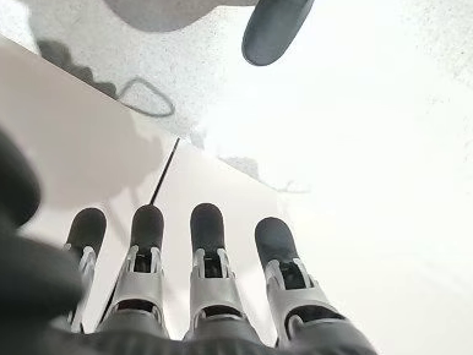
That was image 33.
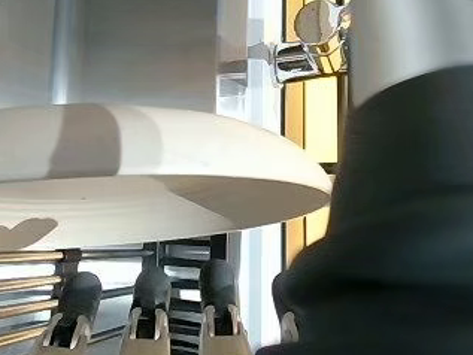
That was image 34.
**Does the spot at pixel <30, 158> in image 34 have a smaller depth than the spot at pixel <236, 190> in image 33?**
Yes.

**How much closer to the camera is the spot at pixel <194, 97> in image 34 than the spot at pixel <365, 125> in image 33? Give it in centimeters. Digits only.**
20.3

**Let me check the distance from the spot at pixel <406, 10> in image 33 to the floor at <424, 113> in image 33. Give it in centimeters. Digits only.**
14.1

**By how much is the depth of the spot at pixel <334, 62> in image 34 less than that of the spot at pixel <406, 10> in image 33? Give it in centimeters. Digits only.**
16.6

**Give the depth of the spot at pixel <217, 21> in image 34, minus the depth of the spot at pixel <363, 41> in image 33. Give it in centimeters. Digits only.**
-16.5

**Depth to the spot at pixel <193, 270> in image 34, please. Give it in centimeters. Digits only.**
37.7

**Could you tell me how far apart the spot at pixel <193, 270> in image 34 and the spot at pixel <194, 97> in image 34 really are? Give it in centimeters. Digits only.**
15.4

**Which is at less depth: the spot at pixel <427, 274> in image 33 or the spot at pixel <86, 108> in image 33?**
spot at pixel <86, 108> in image 33

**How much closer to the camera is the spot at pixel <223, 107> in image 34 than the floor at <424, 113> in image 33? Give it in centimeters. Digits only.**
20.2

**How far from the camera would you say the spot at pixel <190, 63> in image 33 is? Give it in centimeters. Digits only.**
56.4

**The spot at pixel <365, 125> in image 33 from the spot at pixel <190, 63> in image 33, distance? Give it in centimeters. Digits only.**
27.2

